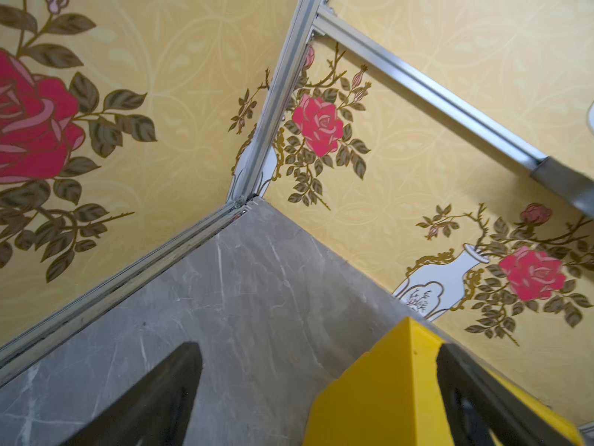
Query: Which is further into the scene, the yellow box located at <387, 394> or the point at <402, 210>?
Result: the point at <402, 210>
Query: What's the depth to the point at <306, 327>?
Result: about 0.455 metres
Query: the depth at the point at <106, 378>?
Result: about 0.305 metres
